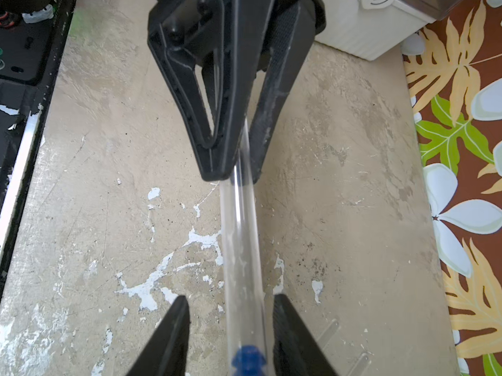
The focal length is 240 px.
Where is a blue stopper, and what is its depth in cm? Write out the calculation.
Location: (246, 364)
Edges: (232, 366), (264, 365)
Size in the image = sqrt((264 - 232)^2 + (366 - 365)^2) = 32 px
True size ≈ 1.1 cm
Distance from the camera = focal length * true size / size in the image = 240 * 1.1 / 32 = 8.2 cm
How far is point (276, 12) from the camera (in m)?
0.108
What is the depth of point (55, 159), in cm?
26.9
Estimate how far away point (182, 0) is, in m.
0.103
